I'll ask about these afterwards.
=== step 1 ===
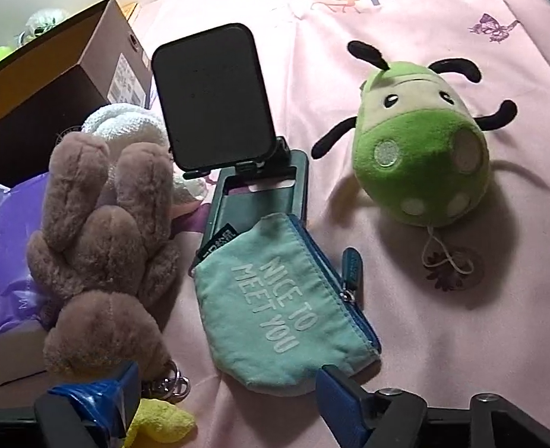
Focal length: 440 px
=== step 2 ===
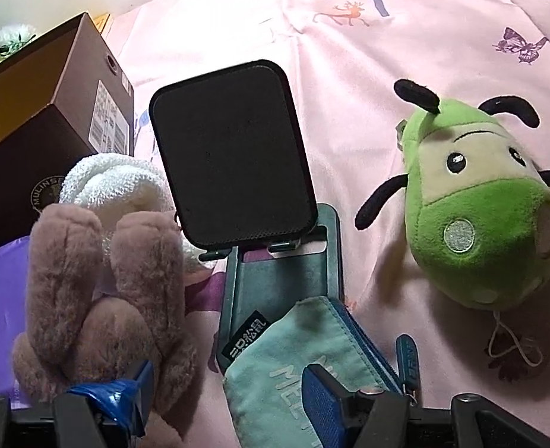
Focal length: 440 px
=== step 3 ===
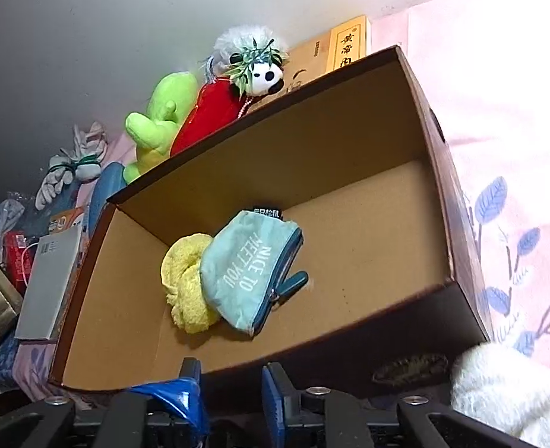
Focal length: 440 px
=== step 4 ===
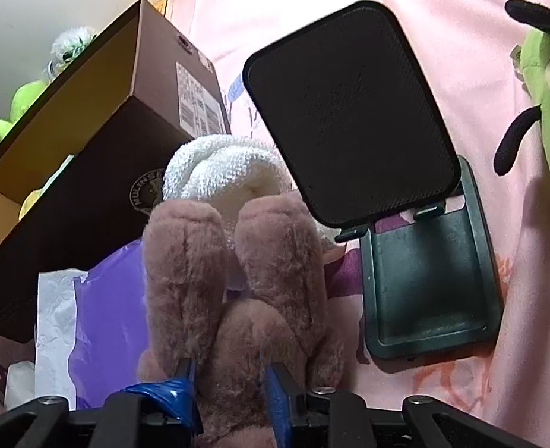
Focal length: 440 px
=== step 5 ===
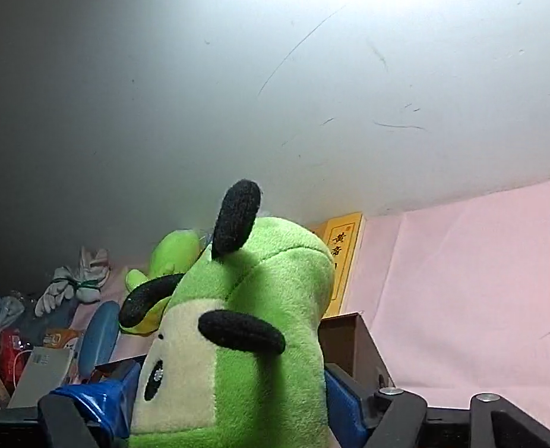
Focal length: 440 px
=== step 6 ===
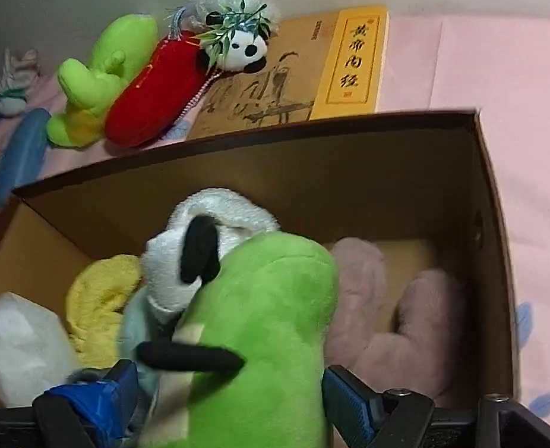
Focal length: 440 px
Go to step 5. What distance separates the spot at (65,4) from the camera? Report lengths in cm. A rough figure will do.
56
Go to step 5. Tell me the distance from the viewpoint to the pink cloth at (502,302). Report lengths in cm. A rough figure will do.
41
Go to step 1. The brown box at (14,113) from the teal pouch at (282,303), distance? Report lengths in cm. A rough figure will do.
28
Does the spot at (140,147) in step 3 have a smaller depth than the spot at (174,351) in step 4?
No
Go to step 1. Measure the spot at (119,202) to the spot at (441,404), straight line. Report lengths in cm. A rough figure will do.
22
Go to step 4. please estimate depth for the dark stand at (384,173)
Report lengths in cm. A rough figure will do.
18
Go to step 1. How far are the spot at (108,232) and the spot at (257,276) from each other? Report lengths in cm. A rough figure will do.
9
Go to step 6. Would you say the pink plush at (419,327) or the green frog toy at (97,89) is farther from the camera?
green frog toy
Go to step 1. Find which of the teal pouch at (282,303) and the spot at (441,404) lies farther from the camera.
teal pouch at (282,303)
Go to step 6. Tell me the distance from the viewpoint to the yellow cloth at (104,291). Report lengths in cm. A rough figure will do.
30
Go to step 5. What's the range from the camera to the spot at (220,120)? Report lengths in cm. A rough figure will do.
62
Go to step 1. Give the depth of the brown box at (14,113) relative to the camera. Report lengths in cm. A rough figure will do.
33
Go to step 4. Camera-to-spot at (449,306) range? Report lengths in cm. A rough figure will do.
20
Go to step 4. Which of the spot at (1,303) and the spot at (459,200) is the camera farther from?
spot at (1,303)
